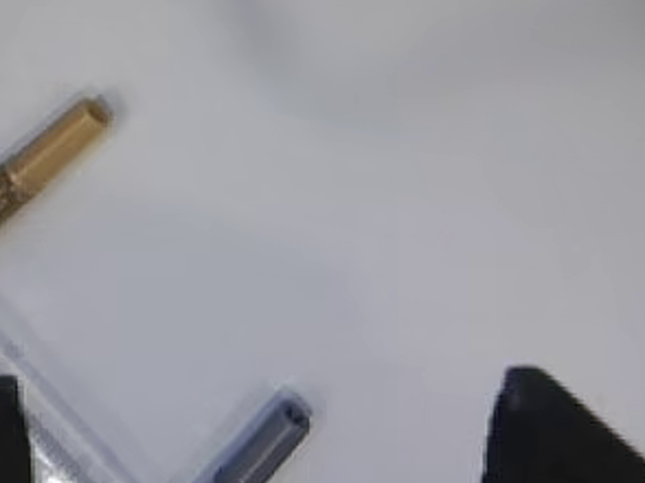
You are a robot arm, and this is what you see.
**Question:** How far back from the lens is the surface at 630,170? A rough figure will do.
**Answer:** 30 cm

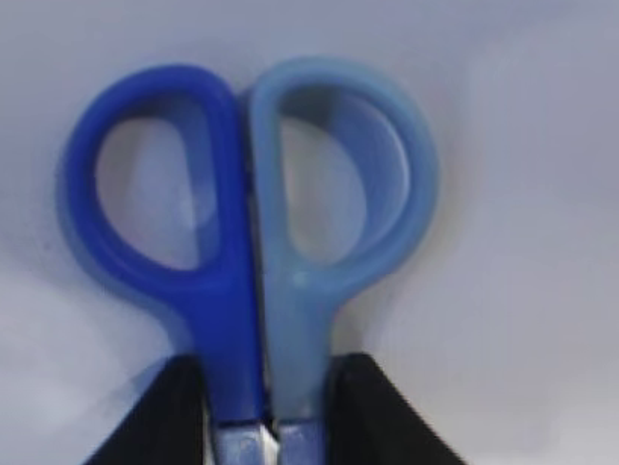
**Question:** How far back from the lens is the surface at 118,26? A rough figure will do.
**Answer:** 10 cm

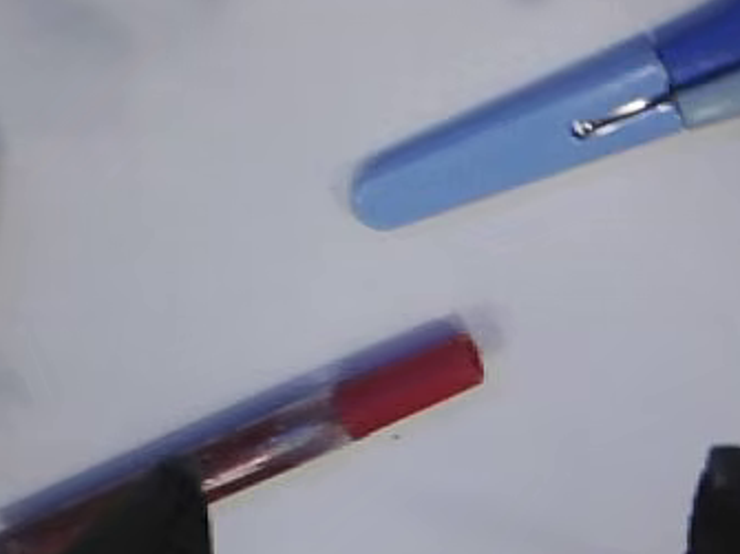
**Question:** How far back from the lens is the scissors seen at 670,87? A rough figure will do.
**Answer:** 21 cm

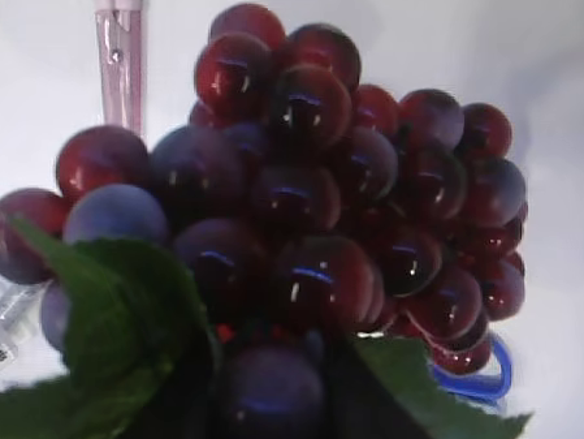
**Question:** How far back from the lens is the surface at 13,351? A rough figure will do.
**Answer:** 32 cm

